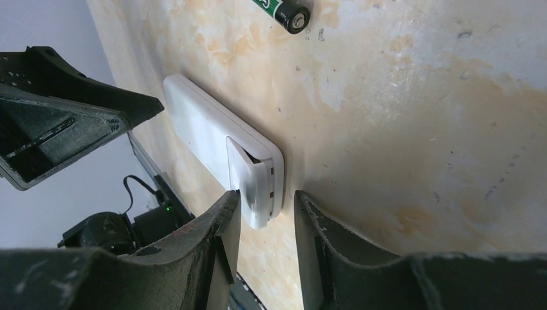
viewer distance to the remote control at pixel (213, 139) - 6.8 in
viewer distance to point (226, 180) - 7.0 in
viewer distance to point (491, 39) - 2.4 in
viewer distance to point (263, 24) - 4.9 in
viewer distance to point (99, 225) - 15.1 in
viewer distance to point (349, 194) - 4.7 in
